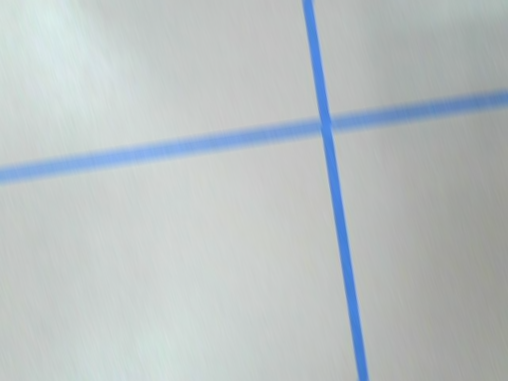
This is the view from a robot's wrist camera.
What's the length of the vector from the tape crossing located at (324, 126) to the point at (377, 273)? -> 15.8cm
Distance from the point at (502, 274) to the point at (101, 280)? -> 40.6cm
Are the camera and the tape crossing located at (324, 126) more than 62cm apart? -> No
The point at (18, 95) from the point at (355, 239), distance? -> 39.5cm
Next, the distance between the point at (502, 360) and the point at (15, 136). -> 55.6cm
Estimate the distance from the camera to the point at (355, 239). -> 37.1cm
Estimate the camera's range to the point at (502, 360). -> 35.7cm
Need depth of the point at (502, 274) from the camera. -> 35.8cm
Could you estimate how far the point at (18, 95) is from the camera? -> 40.5cm
